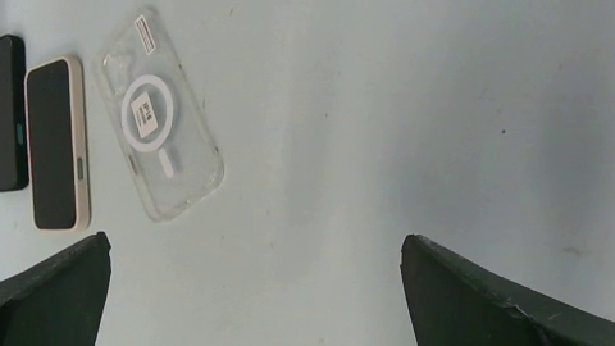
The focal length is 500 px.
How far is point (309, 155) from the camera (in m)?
0.295
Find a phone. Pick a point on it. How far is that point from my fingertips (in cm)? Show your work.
Where the fingertips would meet: pixel (255, 244), depth ≈ 14.9 cm
Phone: pixel (55, 110), depth ≈ 43.2 cm
Ahead = object depth − fingertip depth = 43.2 − 14.9 = 28.3 cm
Right of the fingertips ≈ -17.5 cm
Down from the fingertips ≈ -8.3 cm
Straight-line distance = √(ahead² + right² + down²) = √(28.3² + (-17.5)² + (-8.3)²) = 34.3 cm
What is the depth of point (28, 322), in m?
0.097
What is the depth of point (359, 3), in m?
0.274
